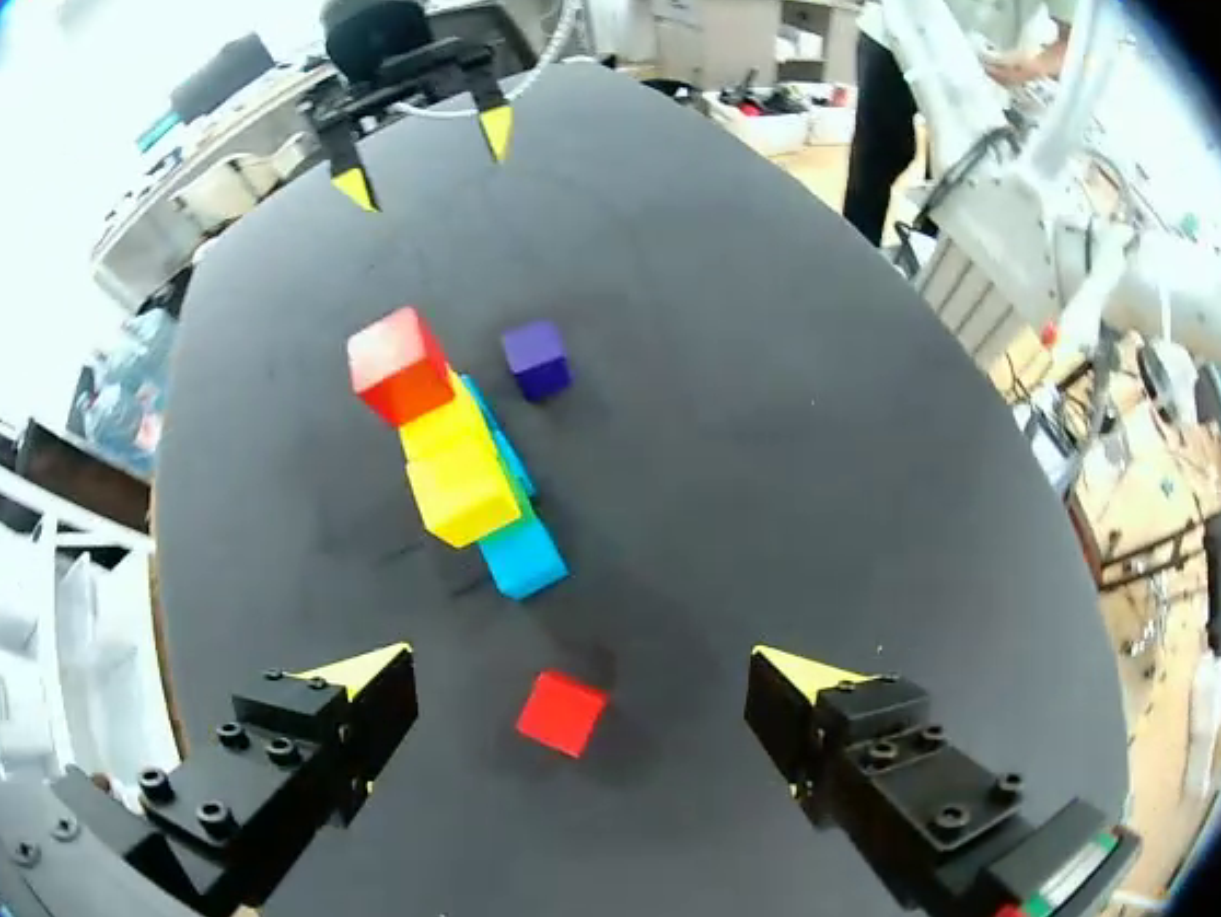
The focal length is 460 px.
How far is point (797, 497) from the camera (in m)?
0.233
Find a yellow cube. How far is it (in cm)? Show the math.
Pixel: (462, 491)
Edge pixels: (442, 449), (483, 536)
Span in the image = √((483 − 442)² + (536 − 449)²) = 96 px
Real span ≈ 3.7 cm
Depth = focal length × real span / span in the image = 460 × 3.7 / 96 = 17.7 cm
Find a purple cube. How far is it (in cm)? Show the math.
Pixel: (537, 355)
Edge pixels: (526, 324), (549, 395)
Span in the image = √((549 − 526)² + (395 − 324)²) = 75 px
Real span ≈ 4.5 cm
Depth = focal length × real span / span in the image = 460 × 4.5 / 75 = 27.6 cm
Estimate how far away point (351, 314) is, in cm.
33.5
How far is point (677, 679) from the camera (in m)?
0.210
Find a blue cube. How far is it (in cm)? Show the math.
Pixel: (526, 563)
Edge pixels: (491, 574), (553, 543)
Span in the image = √((553 − 491)² + (574 − 543)²) = 69 px
Real span ≈ 3.3 cm
Depth = focal length × real span / span in the image = 460 × 3.3 / 69 = 22.0 cm
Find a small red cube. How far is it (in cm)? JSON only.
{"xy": [561, 714], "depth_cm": 18.5}
